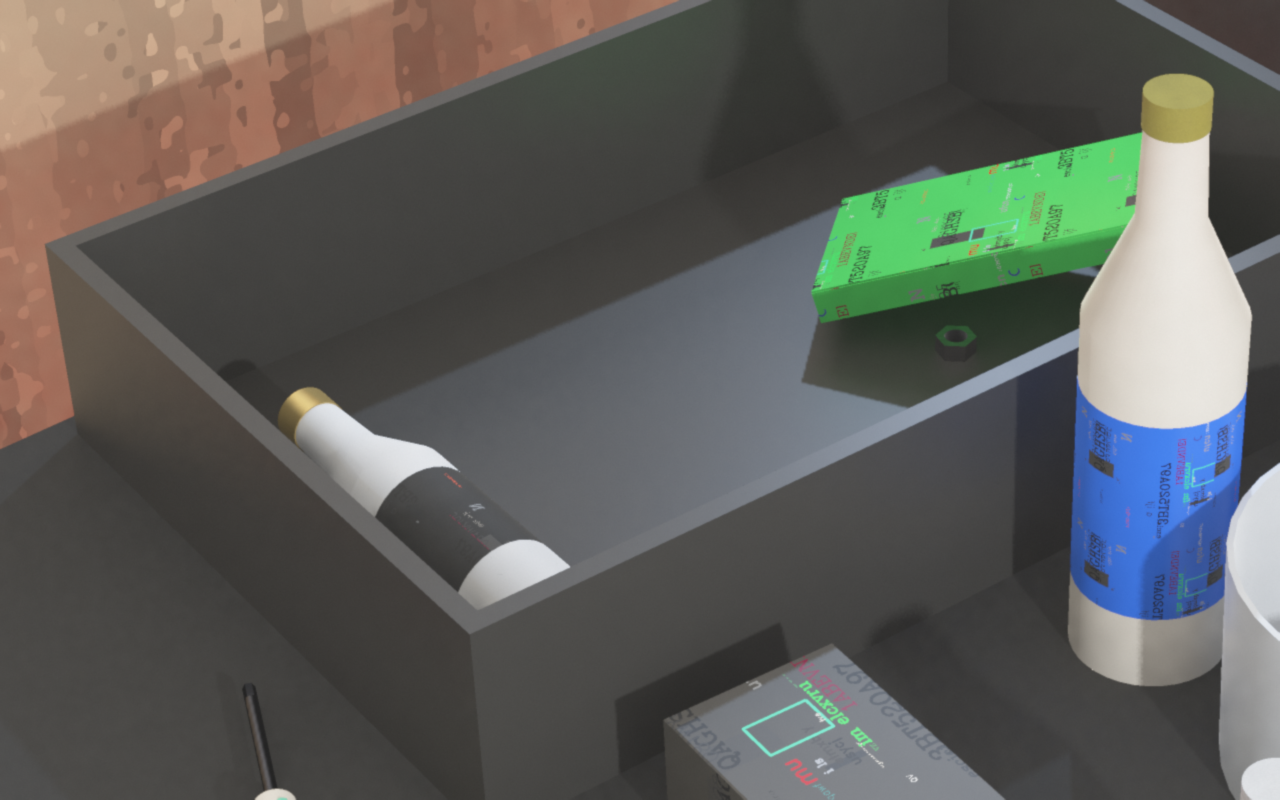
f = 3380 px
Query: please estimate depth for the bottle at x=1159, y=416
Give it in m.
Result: 1.50
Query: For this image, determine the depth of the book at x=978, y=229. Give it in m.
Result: 1.81
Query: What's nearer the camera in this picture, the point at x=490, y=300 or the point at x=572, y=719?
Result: point at x=572, y=719
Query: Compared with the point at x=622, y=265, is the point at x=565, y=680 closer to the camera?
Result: yep
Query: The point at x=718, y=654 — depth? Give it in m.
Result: 1.56
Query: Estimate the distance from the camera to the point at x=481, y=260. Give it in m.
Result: 1.89
